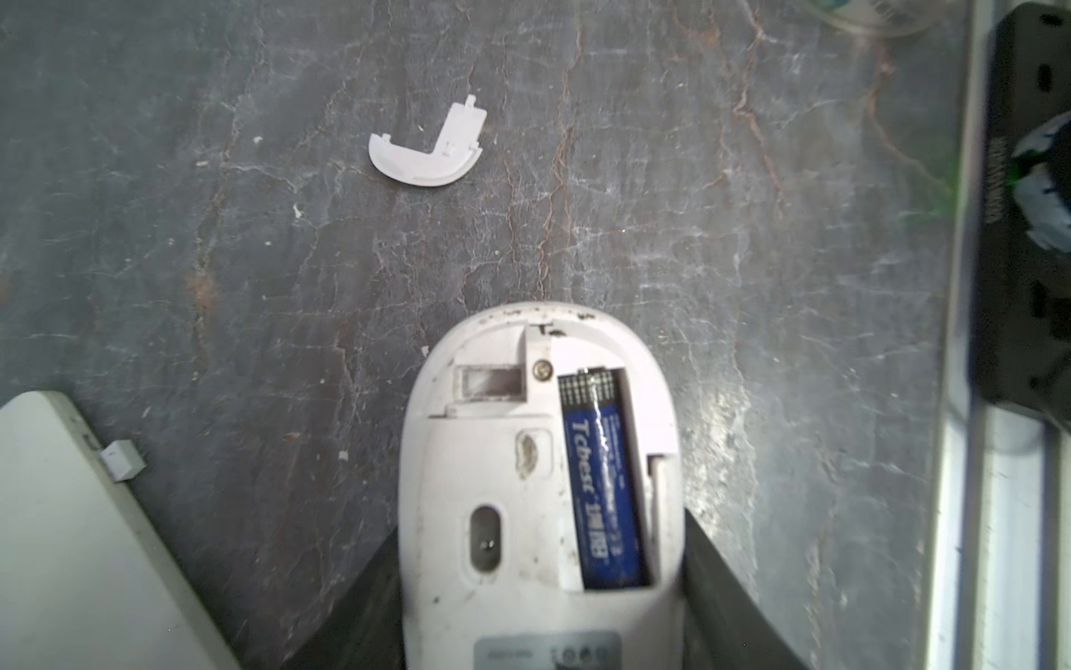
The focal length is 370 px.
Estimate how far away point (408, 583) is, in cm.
6.4
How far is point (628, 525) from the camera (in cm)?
6.8
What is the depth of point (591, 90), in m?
0.196
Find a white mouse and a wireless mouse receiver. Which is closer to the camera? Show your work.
White mouse: at (492, 464), depth ≈ 6.8 cm
Wireless mouse receiver: at (123, 460), depth ≈ 15.1 cm
Comparison: 6.8 < 15.1
Answer: white mouse
